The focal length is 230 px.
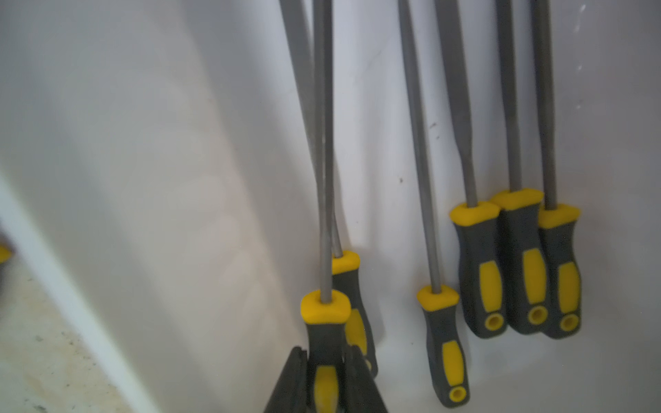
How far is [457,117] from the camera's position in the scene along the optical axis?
0.086 meters

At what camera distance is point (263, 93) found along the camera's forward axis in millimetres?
83

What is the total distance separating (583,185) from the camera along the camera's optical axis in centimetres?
9.1

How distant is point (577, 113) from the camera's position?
3.35 inches

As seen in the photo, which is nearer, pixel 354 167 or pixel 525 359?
pixel 354 167

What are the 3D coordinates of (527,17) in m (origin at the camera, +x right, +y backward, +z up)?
(0.068, -0.078, 0.062)

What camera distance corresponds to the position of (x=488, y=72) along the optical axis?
0.082 meters

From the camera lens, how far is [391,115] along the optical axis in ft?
0.284

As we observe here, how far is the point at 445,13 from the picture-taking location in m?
0.076

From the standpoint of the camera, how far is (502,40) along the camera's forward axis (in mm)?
79

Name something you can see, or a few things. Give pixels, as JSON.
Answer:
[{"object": "held file", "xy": [325, 311]}]

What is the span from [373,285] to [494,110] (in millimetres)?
82

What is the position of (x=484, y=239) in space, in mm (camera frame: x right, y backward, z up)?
(63, -92, -9)

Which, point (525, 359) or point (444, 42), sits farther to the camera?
point (525, 359)

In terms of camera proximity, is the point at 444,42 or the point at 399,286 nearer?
the point at 444,42

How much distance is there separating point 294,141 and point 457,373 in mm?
118

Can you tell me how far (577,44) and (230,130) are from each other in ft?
0.409

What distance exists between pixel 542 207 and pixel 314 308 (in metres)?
0.099
